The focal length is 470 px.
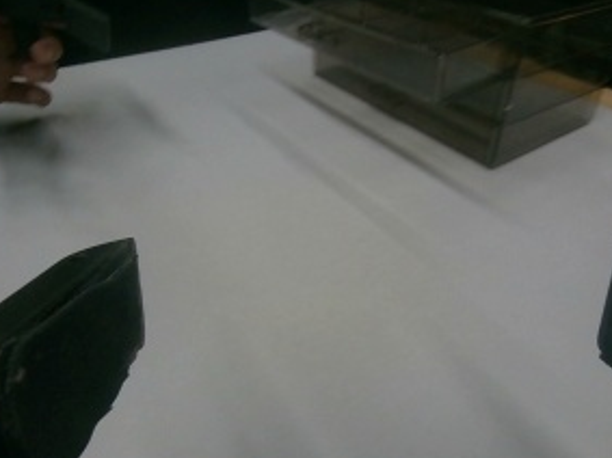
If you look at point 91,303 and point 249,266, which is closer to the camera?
point 91,303

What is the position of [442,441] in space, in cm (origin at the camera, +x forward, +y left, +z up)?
(18.7, -5.5, -8.6)

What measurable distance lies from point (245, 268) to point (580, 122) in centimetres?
31.0

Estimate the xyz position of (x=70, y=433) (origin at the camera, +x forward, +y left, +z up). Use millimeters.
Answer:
(67, 33, -29)

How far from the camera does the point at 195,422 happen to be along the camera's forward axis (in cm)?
19.7

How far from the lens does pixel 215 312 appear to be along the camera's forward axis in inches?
9.60

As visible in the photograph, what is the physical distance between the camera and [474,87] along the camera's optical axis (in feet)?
0.947

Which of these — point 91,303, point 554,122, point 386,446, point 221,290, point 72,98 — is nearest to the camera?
point 91,303

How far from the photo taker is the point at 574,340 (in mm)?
223

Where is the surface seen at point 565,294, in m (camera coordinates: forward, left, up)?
(0.246, -0.139, -0.035)

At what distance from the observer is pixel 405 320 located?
236 millimetres

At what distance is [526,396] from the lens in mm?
201

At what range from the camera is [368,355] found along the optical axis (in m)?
0.220

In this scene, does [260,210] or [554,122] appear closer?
[260,210]

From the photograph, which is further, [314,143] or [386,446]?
[314,143]

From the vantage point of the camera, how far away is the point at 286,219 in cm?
30.4

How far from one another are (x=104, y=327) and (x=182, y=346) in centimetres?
16.0

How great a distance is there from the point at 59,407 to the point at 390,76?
27.6cm

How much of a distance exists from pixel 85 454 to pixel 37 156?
265 mm

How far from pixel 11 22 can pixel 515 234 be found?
384mm

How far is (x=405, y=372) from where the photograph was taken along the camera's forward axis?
0.212 m

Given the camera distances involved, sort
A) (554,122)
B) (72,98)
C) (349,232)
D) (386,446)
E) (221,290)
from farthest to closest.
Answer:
(72,98), (554,122), (349,232), (221,290), (386,446)

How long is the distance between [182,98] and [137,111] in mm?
45
